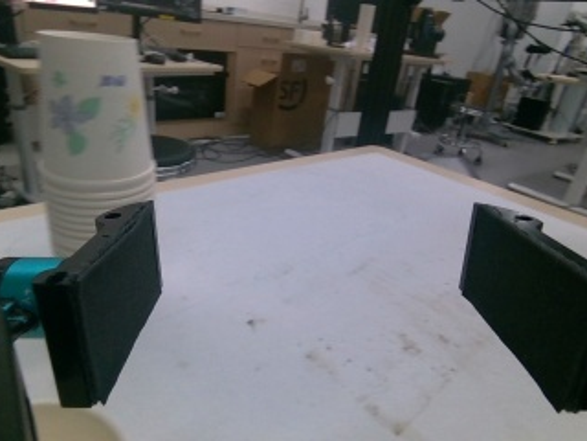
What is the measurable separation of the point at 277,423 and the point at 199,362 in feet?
0.210

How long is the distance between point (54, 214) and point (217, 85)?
282.3cm

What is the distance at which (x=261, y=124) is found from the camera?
2819 millimetres

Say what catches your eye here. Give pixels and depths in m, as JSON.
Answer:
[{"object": "white table", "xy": [327, 239], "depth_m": 0.422}]

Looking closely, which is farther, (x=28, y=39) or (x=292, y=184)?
(x=28, y=39)

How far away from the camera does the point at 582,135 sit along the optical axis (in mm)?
4813

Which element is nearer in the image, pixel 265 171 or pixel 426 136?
pixel 265 171

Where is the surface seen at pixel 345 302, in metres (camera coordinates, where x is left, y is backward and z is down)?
(-0.043, -0.331, 0.067)

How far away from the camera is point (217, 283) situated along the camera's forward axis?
32.9cm

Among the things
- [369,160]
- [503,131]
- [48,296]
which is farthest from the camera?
[503,131]

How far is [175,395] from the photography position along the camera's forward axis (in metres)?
0.228

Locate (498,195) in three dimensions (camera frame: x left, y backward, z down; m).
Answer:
(-0.321, -0.640, -0.039)

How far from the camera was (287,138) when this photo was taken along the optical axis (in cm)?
283.3

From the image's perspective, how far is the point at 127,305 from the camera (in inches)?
3.22

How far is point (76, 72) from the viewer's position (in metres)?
0.209

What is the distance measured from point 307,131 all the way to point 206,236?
260.4cm

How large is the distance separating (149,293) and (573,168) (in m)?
4.163

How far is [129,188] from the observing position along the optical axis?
0.247 metres
